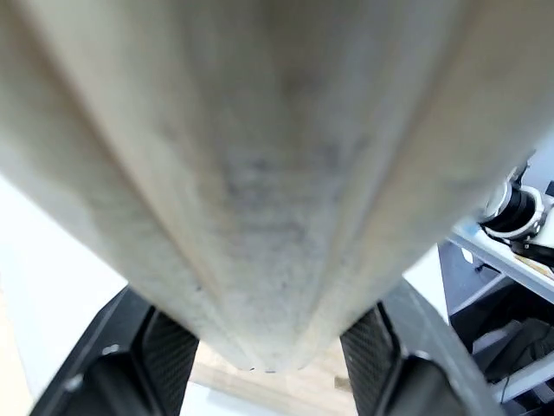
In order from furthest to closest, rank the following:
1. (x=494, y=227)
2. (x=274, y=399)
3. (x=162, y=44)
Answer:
(x=494, y=227) > (x=274, y=399) > (x=162, y=44)

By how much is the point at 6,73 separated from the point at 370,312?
0.08m

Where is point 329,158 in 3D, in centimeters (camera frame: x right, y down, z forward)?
(0.7, -0.9, 3.8)

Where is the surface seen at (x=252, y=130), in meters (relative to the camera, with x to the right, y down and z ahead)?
(-0.003, -0.012, 0.035)

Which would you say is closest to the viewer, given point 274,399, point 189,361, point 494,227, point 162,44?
point 162,44

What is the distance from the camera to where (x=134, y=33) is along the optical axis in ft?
0.10

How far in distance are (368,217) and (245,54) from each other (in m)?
0.03

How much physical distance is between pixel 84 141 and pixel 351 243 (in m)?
0.05

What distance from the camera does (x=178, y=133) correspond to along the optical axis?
0.04m

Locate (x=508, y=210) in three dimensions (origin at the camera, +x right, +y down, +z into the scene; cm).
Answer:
(28.6, -1.4, 32.5)

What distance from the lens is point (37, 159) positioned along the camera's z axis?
3.8 cm

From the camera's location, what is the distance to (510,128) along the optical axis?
36 mm

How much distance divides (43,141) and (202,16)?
28mm

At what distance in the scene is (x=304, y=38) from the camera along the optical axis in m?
0.03

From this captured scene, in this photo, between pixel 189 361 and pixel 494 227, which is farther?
pixel 494 227

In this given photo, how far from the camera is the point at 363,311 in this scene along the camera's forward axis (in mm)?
67

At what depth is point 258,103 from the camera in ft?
0.11

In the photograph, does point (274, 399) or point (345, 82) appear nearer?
point (345, 82)

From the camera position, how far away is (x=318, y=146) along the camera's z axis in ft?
0.12

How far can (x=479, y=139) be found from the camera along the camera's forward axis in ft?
0.12

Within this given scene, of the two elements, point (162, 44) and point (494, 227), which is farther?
point (494, 227)
